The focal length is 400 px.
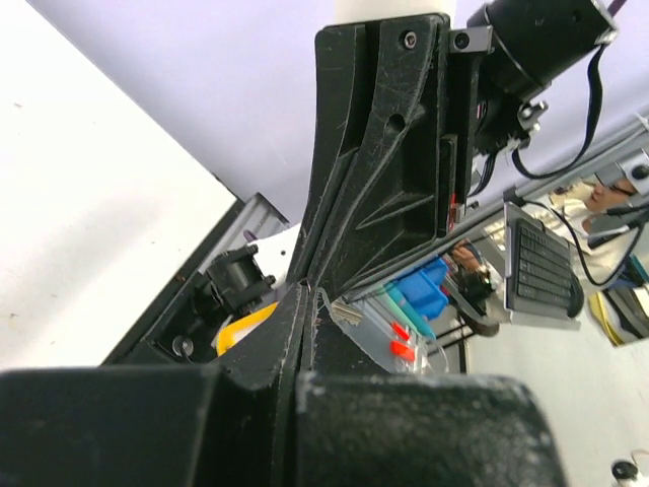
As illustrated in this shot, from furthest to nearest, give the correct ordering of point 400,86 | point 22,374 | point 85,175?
point 85,175, point 400,86, point 22,374

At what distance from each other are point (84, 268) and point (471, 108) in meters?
0.51

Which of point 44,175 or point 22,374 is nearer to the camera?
point 22,374

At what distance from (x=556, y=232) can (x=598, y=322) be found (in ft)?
6.46

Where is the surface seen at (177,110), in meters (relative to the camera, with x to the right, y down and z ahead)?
(-0.276, -0.264, 0.758)

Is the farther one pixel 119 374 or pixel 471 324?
pixel 471 324

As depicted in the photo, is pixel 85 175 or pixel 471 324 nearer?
pixel 85 175

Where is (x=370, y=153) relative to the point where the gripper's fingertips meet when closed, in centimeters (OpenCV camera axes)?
(2.4, -5.5, 1.1)

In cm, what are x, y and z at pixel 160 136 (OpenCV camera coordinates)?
(-29.5, -20.4, 72.5)

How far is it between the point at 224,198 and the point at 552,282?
636 millimetres

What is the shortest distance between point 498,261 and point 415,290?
12.33 inches

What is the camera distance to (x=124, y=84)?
2.464 feet

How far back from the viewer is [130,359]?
1.647 ft

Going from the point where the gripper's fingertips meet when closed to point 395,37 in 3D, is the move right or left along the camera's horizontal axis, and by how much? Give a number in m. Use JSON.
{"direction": "right", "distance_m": 0.034}

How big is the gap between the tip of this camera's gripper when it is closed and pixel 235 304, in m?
0.39

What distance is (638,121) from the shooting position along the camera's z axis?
0.56 meters

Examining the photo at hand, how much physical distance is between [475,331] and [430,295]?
757 mm

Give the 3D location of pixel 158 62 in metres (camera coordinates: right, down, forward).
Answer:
(-0.295, -0.335, 0.713)

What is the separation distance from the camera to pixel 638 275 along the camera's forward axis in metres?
2.39

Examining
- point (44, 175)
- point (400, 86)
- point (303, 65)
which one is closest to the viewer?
point (400, 86)

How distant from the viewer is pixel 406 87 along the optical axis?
0.16m

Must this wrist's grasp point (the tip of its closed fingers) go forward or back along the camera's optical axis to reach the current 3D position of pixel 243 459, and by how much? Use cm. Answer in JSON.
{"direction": "back", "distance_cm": 9.8}

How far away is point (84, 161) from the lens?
58.8 centimetres

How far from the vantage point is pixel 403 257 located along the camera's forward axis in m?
0.19

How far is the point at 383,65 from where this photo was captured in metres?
0.16

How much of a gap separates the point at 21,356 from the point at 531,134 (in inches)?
20.85

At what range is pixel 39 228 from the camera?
497 mm
